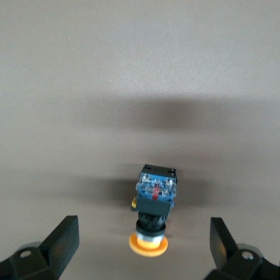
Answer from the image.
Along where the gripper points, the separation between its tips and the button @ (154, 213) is 39 millimetres.
